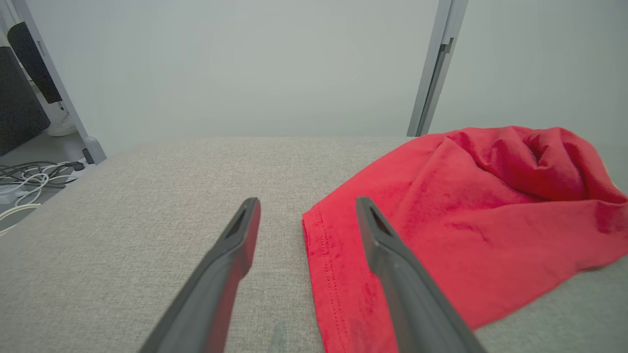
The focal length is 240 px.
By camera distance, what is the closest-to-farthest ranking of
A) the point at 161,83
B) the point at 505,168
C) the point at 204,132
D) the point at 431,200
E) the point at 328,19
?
1. the point at 431,200
2. the point at 505,168
3. the point at 328,19
4. the point at 161,83
5. the point at 204,132

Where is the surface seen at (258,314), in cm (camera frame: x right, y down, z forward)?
(-3.6, 9.4, 16.0)

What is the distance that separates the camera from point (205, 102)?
638 mm

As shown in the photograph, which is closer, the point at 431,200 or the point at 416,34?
the point at 431,200

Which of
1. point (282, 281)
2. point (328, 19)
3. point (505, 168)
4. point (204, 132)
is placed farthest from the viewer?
point (204, 132)

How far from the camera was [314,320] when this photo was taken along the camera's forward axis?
0.515 ft

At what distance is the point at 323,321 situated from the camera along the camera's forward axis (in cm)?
15.3

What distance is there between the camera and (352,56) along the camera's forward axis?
1.912ft

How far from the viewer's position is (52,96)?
1112 millimetres

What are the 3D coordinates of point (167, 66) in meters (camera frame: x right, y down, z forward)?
(-0.358, -0.261, 0.584)

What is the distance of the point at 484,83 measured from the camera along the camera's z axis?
629mm

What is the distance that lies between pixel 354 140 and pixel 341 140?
0.02 metres

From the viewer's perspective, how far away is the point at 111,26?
0.53 metres

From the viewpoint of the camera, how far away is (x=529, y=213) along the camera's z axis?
0.671 ft

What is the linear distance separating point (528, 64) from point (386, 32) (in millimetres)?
391

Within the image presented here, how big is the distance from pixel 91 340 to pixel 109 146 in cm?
76.0

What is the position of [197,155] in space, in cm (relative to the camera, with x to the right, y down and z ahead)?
(-16.9, -2.4, 35.3)

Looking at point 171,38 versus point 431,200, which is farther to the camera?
point 171,38

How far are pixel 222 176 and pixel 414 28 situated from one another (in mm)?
549

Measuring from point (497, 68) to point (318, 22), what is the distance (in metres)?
0.48

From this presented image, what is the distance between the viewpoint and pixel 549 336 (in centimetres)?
14.6

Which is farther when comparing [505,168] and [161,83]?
[161,83]

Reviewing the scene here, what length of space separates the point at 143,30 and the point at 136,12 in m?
0.04
